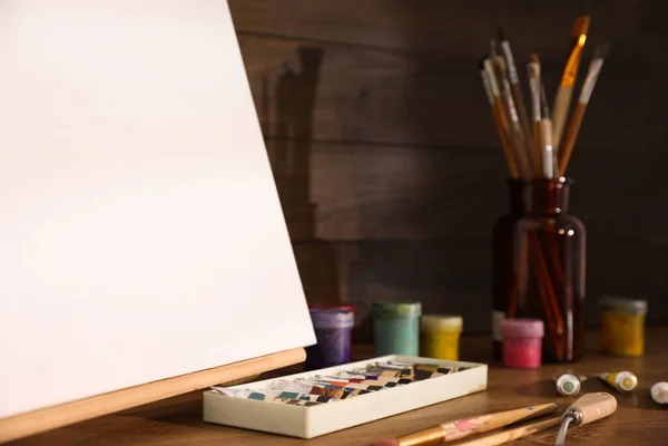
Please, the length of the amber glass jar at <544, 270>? 14.2 centimeters
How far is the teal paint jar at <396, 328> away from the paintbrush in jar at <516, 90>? 21.6 centimeters
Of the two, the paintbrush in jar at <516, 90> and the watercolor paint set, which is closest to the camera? the watercolor paint set
